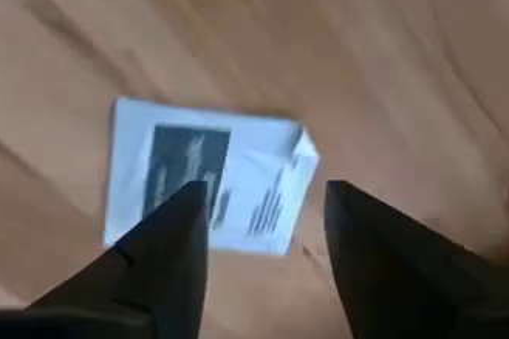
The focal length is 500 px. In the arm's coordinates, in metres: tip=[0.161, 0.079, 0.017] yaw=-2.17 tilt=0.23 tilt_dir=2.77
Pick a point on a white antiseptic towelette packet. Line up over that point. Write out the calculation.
White antiseptic towelette packet: pixel (249, 154)
Spot straight below the gripper: (258, 122)
Error right in the image ≈ -0.002 m
Error up in the image ≈ -0.011 m
Image right, in the arm's axes = (cos(yaw), sin(yaw)) = (cos(-2.17), sin(-2.17)) = (-0.564, -0.826)
Image up, in the arm's axes = (-sin(yaw), cos(yaw)) = (0.826, -0.564)
Move = error right × image right + error up × image up = -0.002 × (-0.564, -0.826) + (-0.011) × (0.826, -0.564) = (-0.008, 0.008) m
Target = tip + move = (0.161, 0.079) + (-0.008, 0.008) = (0.153, 0.087) m
Distance to move = √((-0.008)² + 0.008²) = 0.011 m
Already lined up (within 0.02 m)? 0.011 < 0.02, so yes
